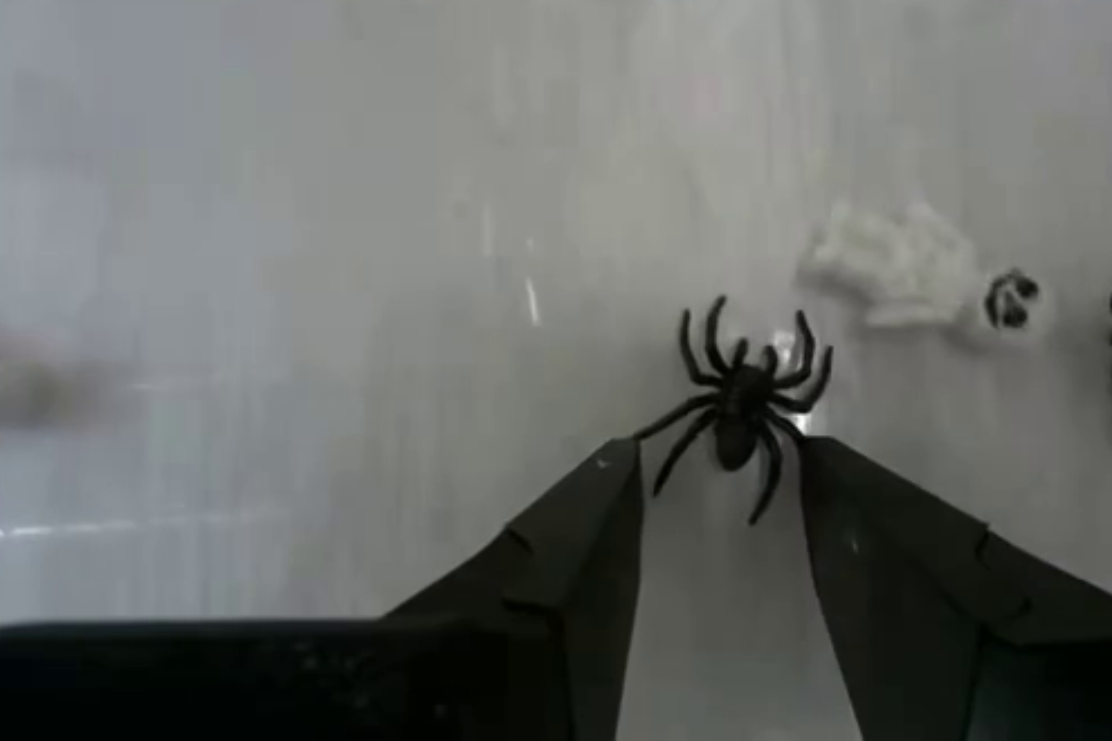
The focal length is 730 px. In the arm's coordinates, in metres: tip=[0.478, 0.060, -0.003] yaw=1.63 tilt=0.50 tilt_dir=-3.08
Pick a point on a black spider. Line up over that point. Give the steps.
Black spider: pixel (737, 403)
Spot straight below the gripper: (724, 470)
Gap right in the image ≈ 0.003 m
Gap up in the image ≈ 0.011 m
Image right, in the arm's axes = (cos(yaw), sin(yaw)) = (cos(1.63), sin(1.63)) = (-0.059, 0.998)
Image up, in the arm's axes = (-sin(yaw), cos(yaw)) = (-0.998, -0.059)
Move = gap right × image right + gap up × image up = 0.003 × (-0.059, 0.998) + 0.011 × (-0.998, -0.059) = (-0.011, 0.002) m
Target = tip + move = (0.478, 0.060) + (-0.011, 0.002) = (0.467, 0.062) m
Length of the move = √((-0.011)² + 0.002²) = 0.011 m
Lined up before moving (within 0.02 m)? 0.011 < 0.02, so yes
